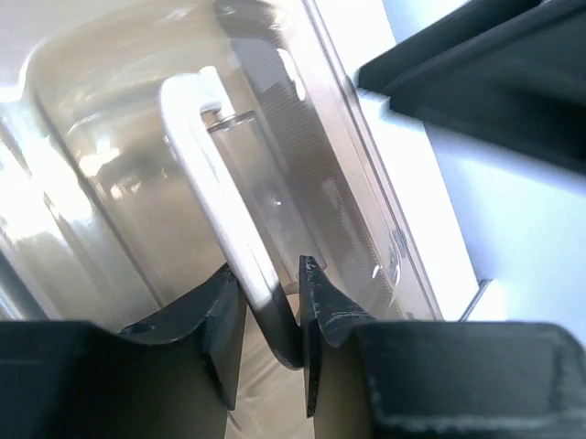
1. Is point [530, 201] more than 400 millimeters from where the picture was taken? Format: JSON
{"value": true}
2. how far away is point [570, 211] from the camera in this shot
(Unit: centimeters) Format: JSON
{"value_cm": 62}
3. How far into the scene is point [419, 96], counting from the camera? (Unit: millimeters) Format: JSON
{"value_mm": 112}
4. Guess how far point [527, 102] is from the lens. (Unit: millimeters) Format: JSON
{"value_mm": 109}
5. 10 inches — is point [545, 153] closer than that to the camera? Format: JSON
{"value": true}
